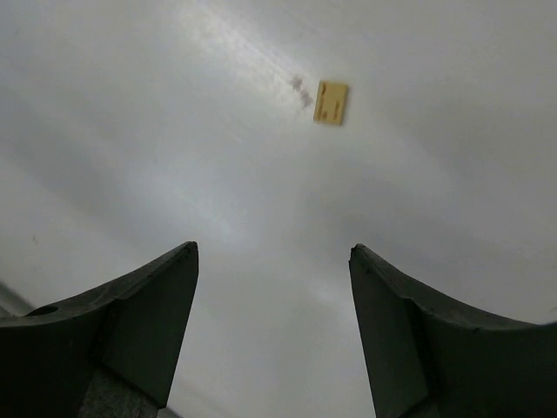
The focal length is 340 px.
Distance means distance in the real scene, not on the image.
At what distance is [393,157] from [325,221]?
0.081m

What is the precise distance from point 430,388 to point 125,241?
1.153 feet

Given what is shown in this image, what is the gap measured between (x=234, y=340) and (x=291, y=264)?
4.42 inches

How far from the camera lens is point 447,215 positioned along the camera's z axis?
0.286 m

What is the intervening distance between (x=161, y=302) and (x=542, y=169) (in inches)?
11.46

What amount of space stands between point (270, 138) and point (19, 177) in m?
0.282

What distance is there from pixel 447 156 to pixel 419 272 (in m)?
0.104

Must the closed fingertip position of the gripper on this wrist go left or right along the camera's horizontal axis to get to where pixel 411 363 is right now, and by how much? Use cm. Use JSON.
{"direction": "right", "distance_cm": 3.4}

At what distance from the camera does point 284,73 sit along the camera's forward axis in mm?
282

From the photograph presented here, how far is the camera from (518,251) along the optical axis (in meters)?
0.282

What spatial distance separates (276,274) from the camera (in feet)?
1.090

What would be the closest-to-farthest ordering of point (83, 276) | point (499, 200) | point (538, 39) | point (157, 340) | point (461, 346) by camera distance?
1. point (461, 346)
2. point (157, 340)
3. point (538, 39)
4. point (499, 200)
5. point (83, 276)

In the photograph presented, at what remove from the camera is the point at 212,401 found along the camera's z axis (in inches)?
15.44

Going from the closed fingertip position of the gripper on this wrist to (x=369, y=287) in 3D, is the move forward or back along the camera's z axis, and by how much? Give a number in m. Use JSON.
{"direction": "back", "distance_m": 0.035}

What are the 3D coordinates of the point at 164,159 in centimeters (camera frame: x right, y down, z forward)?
(-11.5, -4.4, 32.4)

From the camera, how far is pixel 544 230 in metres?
0.274

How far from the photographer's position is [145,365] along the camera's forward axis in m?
0.095

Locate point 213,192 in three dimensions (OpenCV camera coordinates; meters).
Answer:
(-0.068, -0.014, 0.322)

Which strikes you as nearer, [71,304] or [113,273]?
[71,304]

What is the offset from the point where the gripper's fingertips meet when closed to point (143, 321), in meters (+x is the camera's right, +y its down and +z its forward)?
(-0.033, 0.013, -0.056)

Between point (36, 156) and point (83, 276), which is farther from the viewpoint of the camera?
point (83, 276)

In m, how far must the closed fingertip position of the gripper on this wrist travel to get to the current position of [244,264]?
0.194

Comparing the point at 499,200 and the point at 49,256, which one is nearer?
the point at 499,200

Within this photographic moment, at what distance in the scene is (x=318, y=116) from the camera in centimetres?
27.6

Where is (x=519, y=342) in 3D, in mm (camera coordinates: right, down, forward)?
(30, 18, 44)

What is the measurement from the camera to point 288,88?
28.5cm

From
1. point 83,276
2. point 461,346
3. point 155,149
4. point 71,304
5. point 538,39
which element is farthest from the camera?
point 83,276
